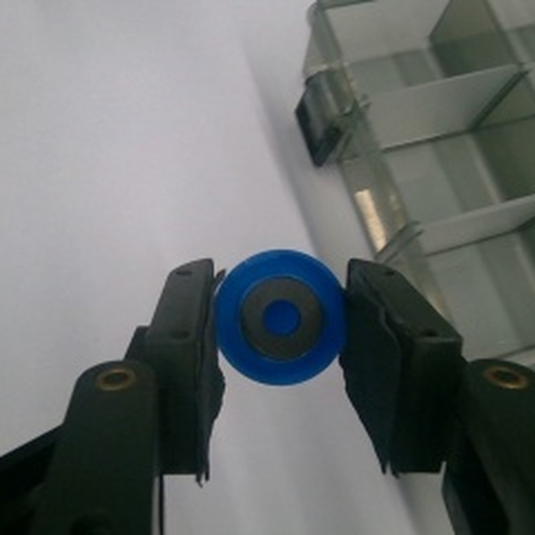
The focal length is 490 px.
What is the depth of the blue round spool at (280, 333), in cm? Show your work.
Actual size: about 2.4 cm
Edges: (280, 250), (280, 384)
Apparent size = 384 - 250 = 134 px
Distance from the camera = focal length * actual size / apparent size = 490 * 2.4 / 134 = 8.8 cm
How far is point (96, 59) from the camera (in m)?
0.21
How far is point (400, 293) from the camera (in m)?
0.08
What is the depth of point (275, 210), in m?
0.20
